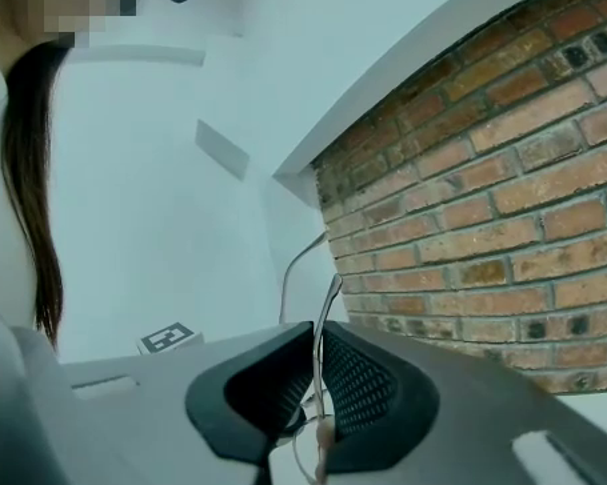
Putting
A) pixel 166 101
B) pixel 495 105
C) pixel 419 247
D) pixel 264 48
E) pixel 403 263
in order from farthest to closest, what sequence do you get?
1. pixel 166 101
2. pixel 264 48
3. pixel 403 263
4. pixel 419 247
5. pixel 495 105

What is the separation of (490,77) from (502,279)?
1.229ft

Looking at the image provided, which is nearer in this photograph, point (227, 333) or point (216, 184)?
point (227, 333)

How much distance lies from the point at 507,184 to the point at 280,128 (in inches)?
21.98

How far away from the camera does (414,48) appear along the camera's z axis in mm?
225

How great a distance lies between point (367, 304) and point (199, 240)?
0.548m

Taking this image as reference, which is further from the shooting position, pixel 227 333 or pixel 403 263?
pixel 227 333

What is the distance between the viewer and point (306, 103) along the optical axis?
0.417m

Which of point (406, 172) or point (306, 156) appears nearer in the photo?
point (406, 172)

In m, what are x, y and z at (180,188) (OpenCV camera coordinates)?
(-0.411, -0.172, 0.609)

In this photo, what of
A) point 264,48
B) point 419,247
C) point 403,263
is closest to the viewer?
point 419,247

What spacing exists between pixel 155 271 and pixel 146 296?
80 millimetres

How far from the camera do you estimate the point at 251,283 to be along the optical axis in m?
0.641

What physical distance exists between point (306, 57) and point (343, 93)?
0.643 ft

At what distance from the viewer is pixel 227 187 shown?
0.665 m

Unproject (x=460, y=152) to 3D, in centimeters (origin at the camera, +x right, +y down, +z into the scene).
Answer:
(29.7, -16.8, 29.2)

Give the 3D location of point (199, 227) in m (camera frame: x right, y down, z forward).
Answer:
(-0.333, -0.045, 0.613)

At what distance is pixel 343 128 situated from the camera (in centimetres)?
45.5

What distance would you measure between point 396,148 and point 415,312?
0.394m

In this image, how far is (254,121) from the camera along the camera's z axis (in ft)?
1.973

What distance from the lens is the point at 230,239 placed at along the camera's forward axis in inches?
25.26

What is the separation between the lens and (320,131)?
44.5cm

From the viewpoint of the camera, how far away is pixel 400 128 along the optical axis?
388mm
